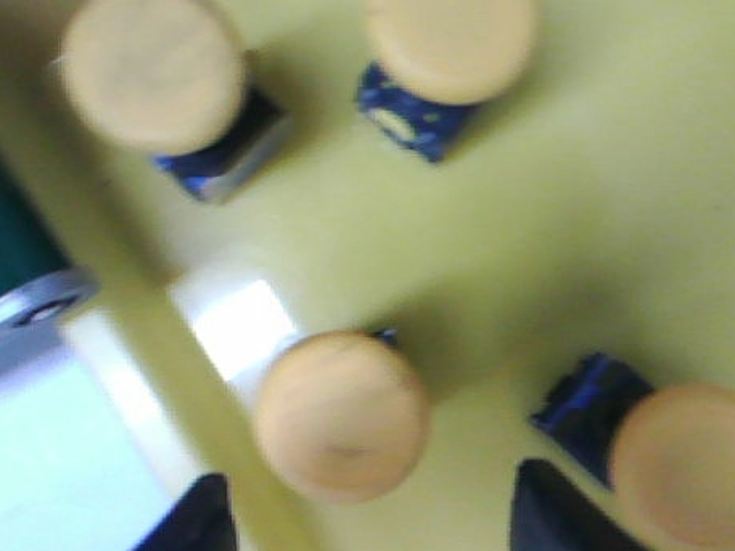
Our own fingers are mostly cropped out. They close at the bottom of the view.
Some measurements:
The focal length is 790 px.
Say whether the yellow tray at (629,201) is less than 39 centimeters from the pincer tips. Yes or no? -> yes
